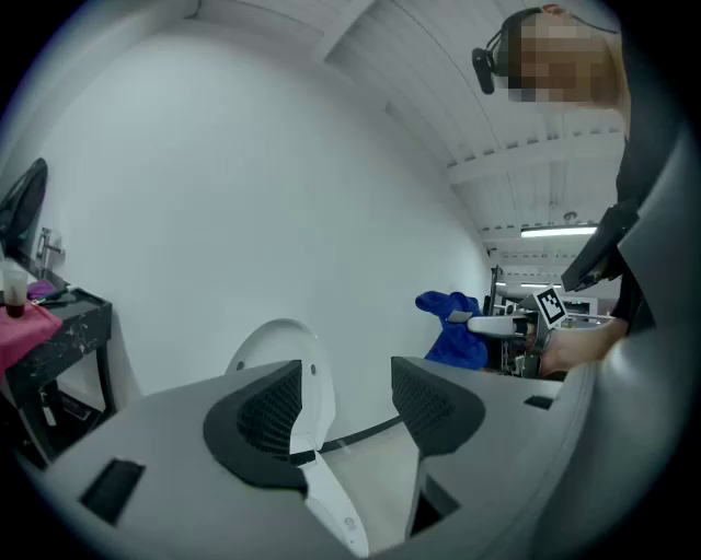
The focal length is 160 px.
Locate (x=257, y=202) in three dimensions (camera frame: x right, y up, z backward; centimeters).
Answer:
(-38.6, 31.7, -59.8)

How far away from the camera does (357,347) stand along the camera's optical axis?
0.956 metres

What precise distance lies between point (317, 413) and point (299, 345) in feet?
1.044

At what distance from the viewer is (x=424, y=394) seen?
0.064 metres

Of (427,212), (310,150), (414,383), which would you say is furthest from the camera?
(427,212)

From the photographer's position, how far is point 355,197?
35.97 inches

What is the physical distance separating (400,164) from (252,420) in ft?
5.258

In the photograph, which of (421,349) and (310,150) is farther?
(421,349)

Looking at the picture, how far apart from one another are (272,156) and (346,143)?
51.0 centimetres

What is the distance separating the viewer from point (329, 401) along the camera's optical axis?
573mm

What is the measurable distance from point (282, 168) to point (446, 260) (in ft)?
5.698

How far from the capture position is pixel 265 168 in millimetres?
601

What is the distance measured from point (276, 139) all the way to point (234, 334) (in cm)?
88.9

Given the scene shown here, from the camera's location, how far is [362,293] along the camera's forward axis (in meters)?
0.960

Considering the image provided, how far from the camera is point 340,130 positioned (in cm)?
83.2

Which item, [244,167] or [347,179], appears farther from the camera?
[347,179]

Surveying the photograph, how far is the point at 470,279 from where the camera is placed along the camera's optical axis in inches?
88.72

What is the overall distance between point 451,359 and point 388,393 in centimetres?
131.1

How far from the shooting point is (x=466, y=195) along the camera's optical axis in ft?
6.622

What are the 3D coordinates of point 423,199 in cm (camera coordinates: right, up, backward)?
(67.5, 74.6, -138.9)

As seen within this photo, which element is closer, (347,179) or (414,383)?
(414,383)

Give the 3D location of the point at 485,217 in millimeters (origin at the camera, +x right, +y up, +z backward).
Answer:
(2361, 1091, -2330)

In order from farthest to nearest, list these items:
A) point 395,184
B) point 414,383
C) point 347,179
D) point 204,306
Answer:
point 395,184
point 347,179
point 204,306
point 414,383
